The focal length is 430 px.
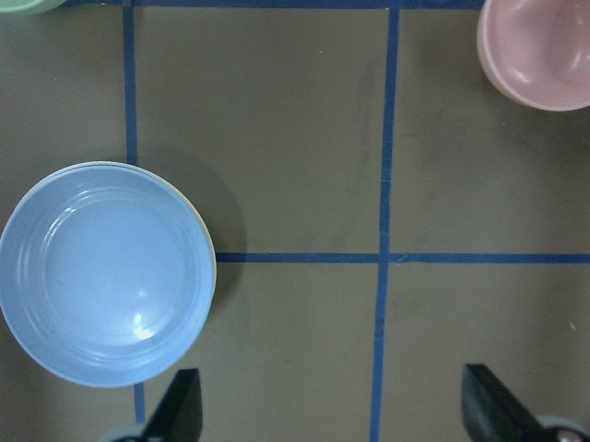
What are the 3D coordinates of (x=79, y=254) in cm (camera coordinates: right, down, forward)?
(-21.5, 3.6, 41.5)

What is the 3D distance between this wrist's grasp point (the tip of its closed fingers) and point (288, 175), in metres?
0.274

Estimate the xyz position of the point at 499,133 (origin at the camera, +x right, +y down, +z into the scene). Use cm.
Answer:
(19.1, -8.1, 41.0)

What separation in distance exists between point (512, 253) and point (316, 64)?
268 millimetres

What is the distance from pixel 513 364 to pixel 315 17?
400mm

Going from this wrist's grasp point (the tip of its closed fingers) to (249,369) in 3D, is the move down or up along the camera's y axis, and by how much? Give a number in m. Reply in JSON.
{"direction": "down", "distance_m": 0.097}

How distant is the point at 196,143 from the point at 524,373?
41.0 centimetres

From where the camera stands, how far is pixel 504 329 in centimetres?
43.8

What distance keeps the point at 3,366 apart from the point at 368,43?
0.490 meters

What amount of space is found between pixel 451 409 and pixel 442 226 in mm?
197

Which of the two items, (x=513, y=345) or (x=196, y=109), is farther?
(x=513, y=345)

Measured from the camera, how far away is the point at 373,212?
41.9cm

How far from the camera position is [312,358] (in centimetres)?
43.9

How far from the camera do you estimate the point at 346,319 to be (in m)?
0.433

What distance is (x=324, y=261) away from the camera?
0.425 m

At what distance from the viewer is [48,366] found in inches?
15.59

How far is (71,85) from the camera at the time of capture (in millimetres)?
398

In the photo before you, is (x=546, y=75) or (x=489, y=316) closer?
(x=546, y=75)

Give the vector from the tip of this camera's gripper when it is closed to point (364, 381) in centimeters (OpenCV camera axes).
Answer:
(5.6, 11.0, 28.3)

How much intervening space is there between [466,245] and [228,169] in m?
0.248

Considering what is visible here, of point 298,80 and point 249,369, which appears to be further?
point 249,369

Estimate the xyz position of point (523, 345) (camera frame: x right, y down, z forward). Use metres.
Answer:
(0.231, 0.133, 0.441)

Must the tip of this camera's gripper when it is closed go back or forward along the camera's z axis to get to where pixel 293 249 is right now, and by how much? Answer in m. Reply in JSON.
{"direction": "forward", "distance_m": 0.263}

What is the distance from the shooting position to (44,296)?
0.416 m

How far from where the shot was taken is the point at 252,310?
0.431m
